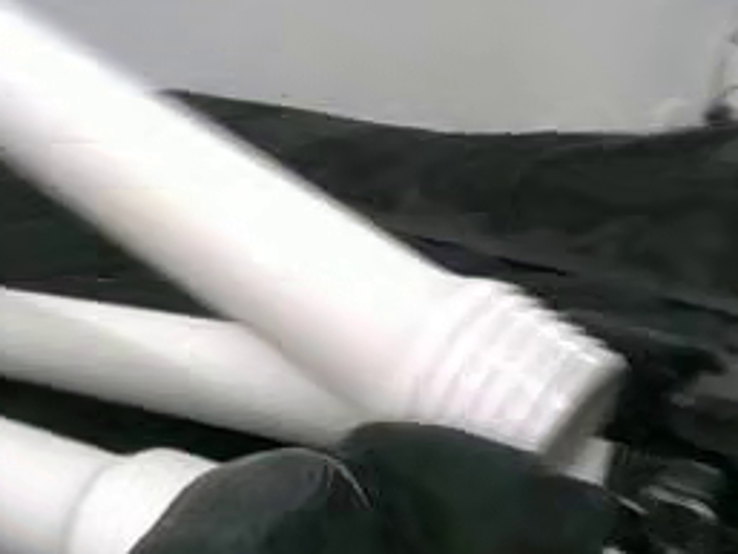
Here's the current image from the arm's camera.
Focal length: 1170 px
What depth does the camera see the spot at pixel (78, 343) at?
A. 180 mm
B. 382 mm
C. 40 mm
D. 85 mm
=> B.
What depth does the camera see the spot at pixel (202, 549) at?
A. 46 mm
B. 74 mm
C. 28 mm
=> B.
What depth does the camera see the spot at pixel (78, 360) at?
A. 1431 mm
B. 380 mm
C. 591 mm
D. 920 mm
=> B.
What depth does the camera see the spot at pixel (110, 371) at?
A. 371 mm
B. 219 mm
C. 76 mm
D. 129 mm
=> A.
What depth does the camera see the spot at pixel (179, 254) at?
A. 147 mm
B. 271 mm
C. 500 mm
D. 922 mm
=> B.
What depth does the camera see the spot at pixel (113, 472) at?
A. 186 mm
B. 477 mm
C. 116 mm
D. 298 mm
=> D.
